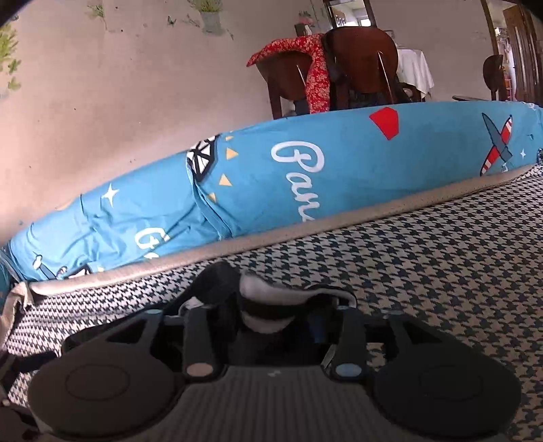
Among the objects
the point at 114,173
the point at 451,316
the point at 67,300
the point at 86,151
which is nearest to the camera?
the point at 451,316

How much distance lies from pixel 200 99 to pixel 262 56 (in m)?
0.387

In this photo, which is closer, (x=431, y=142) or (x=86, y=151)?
(x=431, y=142)

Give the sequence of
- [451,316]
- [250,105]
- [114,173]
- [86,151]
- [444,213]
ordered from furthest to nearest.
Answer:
1. [250,105]
2. [114,173]
3. [86,151]
4. [444,213]
5. [451,316]

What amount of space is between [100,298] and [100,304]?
19 millimetres

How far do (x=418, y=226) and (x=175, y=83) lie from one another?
3.920ft

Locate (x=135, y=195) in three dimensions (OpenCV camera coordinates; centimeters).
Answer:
(-25.5, -7.5, 41.6)

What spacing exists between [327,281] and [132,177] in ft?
1.283

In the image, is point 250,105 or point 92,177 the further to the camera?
point 250,105

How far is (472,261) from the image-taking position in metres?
0.264

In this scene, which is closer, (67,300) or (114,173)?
(67,300)

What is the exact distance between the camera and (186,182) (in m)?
0.410

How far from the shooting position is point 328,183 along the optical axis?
1.344 ft

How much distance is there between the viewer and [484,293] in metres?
0.223

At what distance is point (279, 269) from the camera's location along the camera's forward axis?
0.355m

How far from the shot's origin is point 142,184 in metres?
0.413

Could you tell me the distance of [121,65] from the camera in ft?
2.480

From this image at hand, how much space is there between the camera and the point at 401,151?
391 mm

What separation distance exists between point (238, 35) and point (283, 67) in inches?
18.23

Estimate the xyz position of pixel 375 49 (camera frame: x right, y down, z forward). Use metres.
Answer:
(0.432, -0.792, 0.795)

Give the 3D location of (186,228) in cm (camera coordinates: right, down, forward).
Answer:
(-15.4, -1.2, 42.8)

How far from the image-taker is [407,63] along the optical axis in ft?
3.525

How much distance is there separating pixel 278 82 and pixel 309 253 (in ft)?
4.103
